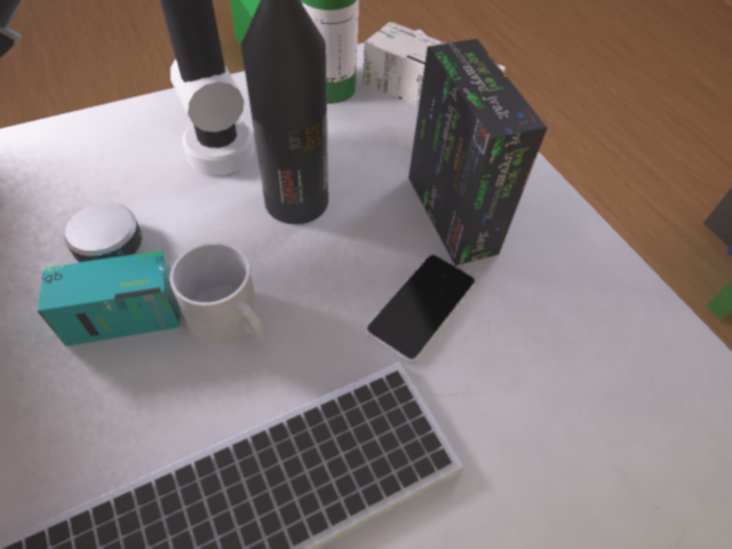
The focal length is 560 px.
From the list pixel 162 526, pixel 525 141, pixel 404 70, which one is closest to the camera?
pixel 162 526

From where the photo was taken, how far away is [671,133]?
7.349 ft

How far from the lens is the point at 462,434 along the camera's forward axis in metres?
0.581

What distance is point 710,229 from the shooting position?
193.0 cm

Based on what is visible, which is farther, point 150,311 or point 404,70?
point 404,70

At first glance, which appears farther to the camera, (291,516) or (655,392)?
(655,392)

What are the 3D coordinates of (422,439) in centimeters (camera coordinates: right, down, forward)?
(5.7, 16.6, 55.8)

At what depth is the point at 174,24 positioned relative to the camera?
0.628m

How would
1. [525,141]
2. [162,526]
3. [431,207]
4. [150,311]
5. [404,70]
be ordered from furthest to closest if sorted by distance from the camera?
[404,70]
[431,207]
[150,311]
[525,141]
[162,526]

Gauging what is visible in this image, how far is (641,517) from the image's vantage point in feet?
1.770

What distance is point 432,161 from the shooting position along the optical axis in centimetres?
69.9

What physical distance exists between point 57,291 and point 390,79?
582 millimetres

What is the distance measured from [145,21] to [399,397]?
2.580 m

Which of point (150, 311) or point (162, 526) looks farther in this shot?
point (150, 311)

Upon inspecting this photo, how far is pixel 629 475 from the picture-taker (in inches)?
22.18

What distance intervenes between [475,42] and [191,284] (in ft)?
1.409

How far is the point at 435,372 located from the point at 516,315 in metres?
0.130

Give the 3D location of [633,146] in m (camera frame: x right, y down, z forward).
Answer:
(1.046, -0.500, 2.180)

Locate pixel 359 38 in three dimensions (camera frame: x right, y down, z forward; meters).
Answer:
(-0.029, -1.082, 2.548)

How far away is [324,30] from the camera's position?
79.3 centimetres

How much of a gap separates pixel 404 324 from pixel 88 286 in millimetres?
344

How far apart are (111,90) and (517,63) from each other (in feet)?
5.683

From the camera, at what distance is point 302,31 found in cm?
54.6
